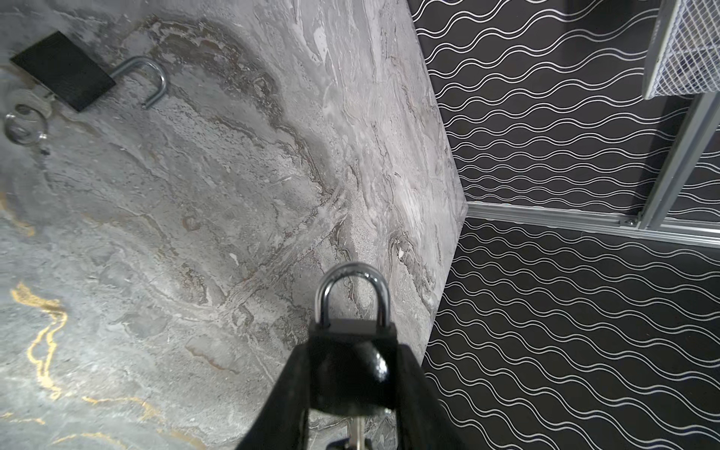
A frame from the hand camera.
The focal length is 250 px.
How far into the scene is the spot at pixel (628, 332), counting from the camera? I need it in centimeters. 52.5 centimeters
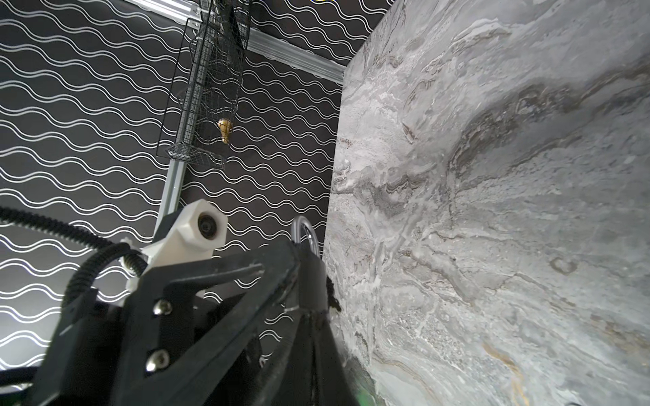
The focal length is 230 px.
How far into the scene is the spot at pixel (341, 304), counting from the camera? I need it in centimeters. 47.0 centimeters
